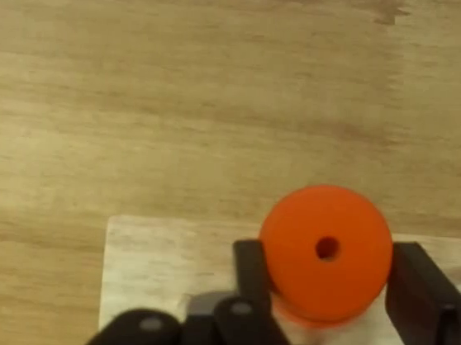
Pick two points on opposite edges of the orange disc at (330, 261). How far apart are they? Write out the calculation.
True span: about 3.7 cm
Endpoints: (314, 185), (344, 322)
Span in pixels = sqrt((344 - 314)^2 + (322 - 185)^2) = 140 px
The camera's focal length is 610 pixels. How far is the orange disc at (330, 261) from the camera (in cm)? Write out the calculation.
Distance from the camera = focal length * true span / span in pixels = 610 * 3.7 / 140 = 16.1 cm
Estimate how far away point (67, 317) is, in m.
0.20
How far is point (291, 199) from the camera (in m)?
0.17
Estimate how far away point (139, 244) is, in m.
0.20
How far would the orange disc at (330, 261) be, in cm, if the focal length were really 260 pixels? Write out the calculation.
Distance from the camera = focal length * true span / span in pixels = 260 * 3.7 / 140 = 6.9 cm
